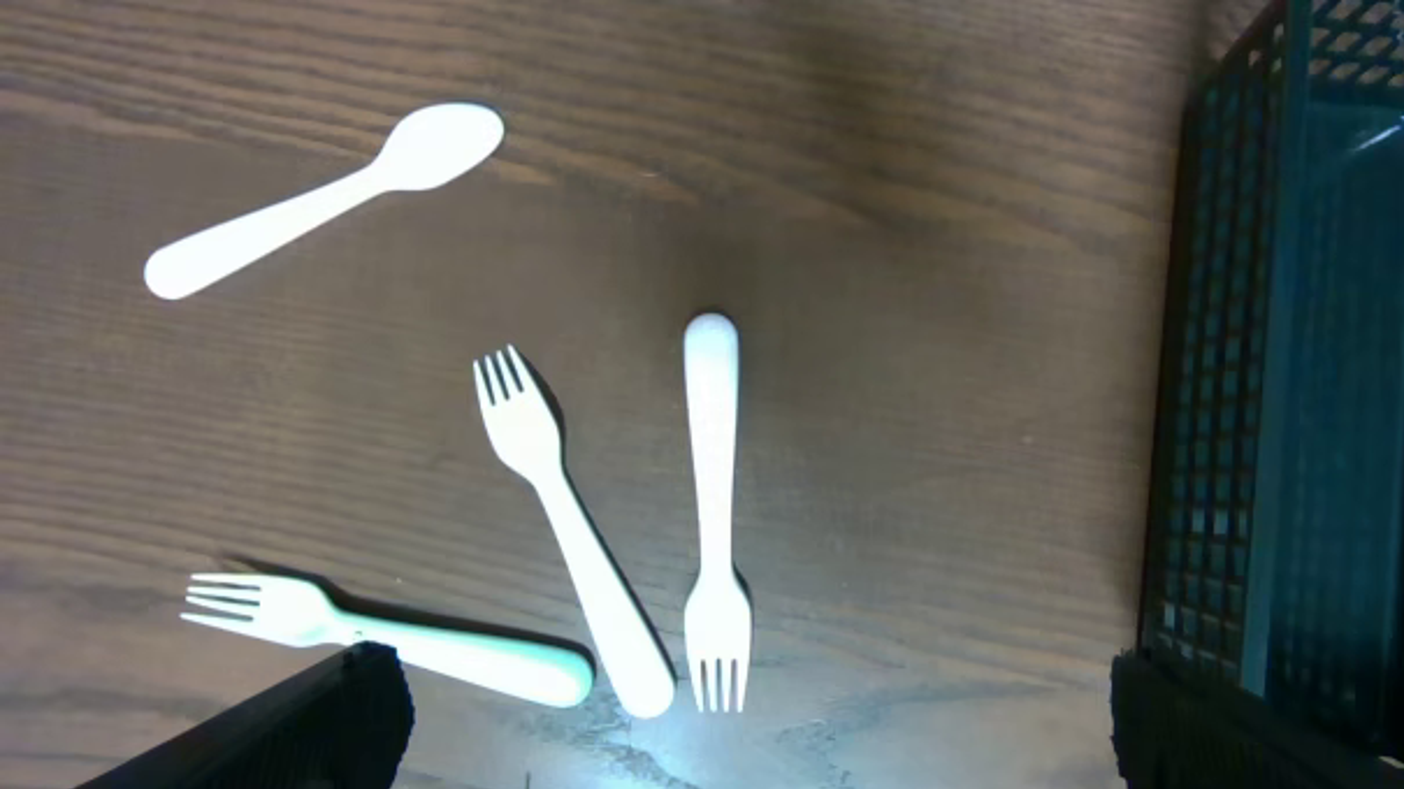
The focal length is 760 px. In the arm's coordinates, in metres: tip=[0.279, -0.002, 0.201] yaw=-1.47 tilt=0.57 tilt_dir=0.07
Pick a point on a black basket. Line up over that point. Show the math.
Black basket: pixel (1316, 511)
Going straight down, the gripper lands at: (734, 560)
Gap right in the image ≈ 0.238 m
Gap up in the image ≈ 0.020 m
Image right, in the arm's axes = (cos(yaw), sin(yaw)) = (cos(-1.47), sin(-1.47)) = (0.101, -0.995)
Image up, in the arm's axes = (-sin(yaw), cos(yaw)) = (0.995, 0.101)
Move = gap right × image right + gap up × image up = 0.238 × (0.101, -0.995) + 0.020 × (0.995, 0.101) = (0.044, -0.235) m
New position = tip + move = (0.279, -0.002) + (0.044, -0.235) = (0.323, -0.237) m
Length of the move = √(0.044² + (-0.235)²) = 0.239 m
Lined up to begin with (within 0.02 m)? 0.239 ≥ 0.02, so no
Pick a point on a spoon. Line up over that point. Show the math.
Spoon: pixel (446, 138)
Going straight down, the gripper lands at: (734, 560)
Gap right in the image ≈ -0.123 m
Gap up in the image ≈ 0.175 m
Image right, in the arm's axes = (cos(yaw), sin(yaw)) = (cos(-1.47), sin(-1.47)) = (0.101, -0.995)
Image up, in the arm's axes = (-sin(yaw), cos(yaw)) = (0.995, 0.101)
Move = gap right × image right + gap up × image up = -0.123 × (0.101, -0.995) + 0.175 × (0.995, 0.101) = (0.162, 0.140) m
New position = tip + move = (0.279, -0.002) + (0.162, 0.140) = (0.441, 0.138) m
Length of the move = √(0.162² + 0.140²) = 0.214 m
Lined up to begin with (within 0.02 m)? 0.214 ≥ 0.02, so no
